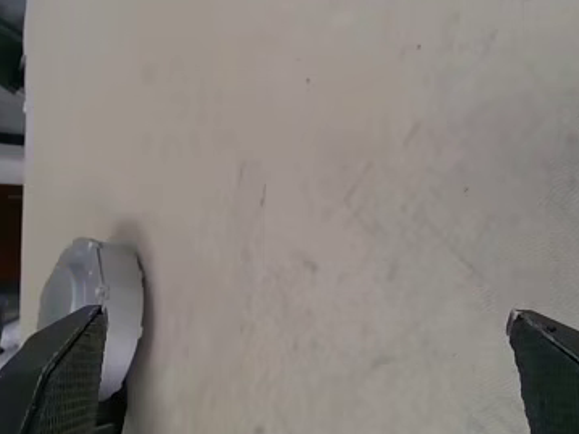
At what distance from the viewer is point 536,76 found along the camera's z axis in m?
0.148

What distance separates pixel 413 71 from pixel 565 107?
0.048m

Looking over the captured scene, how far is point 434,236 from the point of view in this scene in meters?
0.173

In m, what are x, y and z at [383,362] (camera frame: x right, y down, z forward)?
(0.027, 0.042, 0.187)

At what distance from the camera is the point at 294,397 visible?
22.4 centimetres

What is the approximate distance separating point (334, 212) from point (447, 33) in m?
0.068

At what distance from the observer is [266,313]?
0.803 ft

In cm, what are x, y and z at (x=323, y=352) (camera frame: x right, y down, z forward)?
(1.1, 4.5, 21.3)

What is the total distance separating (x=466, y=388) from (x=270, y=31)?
14.9 cm

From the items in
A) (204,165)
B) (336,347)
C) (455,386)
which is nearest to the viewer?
(455,386)

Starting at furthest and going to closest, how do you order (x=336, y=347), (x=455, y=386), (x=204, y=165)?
1. (x=204, y=165)
2. (x=336, y=347)
3. (x=455, y=386)

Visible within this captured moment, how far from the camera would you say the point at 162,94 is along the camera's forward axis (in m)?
0.332

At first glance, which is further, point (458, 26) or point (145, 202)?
point (145, 202)

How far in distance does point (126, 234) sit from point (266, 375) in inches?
6.44

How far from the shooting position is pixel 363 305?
19.8cm

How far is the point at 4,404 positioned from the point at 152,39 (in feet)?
0.980

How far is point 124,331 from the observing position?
1.125 ft

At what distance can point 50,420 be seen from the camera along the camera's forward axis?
0.074 meters

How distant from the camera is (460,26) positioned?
0.544 ft

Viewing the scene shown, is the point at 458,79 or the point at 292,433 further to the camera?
the point at 292,433

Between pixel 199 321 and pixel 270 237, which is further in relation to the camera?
pixel 199 321

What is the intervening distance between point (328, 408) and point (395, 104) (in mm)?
99

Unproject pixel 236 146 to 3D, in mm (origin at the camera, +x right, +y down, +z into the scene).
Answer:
(-23, -30, 267)
